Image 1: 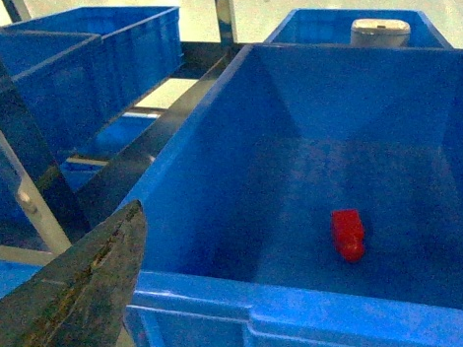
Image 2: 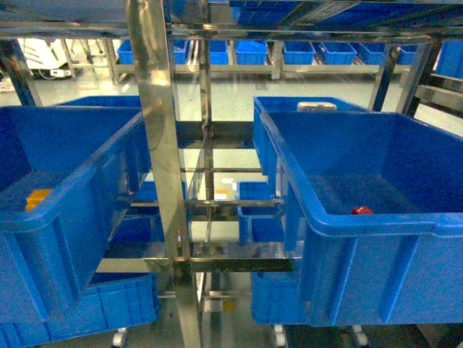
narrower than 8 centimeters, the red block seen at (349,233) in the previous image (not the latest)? yes
